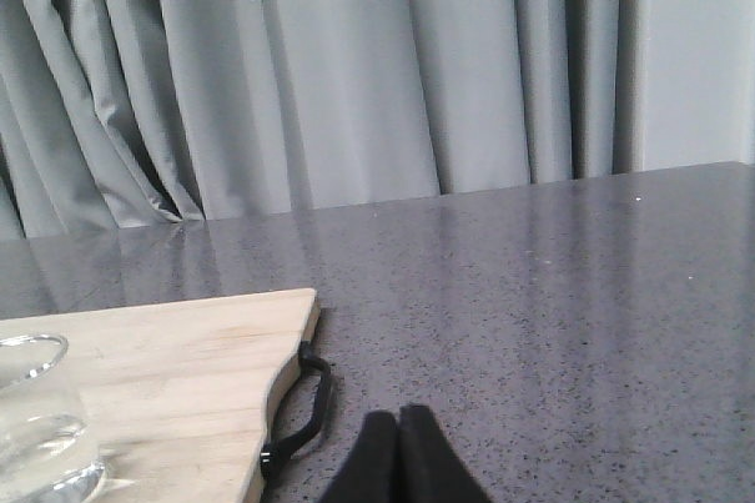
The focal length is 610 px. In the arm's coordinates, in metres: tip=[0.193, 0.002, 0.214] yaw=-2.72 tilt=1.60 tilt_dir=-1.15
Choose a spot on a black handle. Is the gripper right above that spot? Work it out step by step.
Black handle: at (276, 452)
Spot straight below the gripper: below the image
Error right in the image ≈ -0.070 m
Error up in the image ≈ 0.132 m
Image right, in the arm's axes = (cos(yaw), sin(yaw)) = (cos(-2.72), sin(-2.72)) = (-0.912, -0.409)
Image up, in the arm's axes = (-sin(yaw), cos(yaw)) = (0.409, -0.912)
Move = error right × image right + error up × image up = -0.070 × (-0.912, -0.409) + 0.132 × (0.409, -0.912) = (0.118, -0.092) m
Target = tip + move = (0.193, 0.002) + (0.118, -0.092) = (0.311, -0.090) m
Distance to move = √(0.118² + (-0.092)²) = 0.150 m
Lined up (within 0.02 m)? 0.150 ≥ 0.02, so no
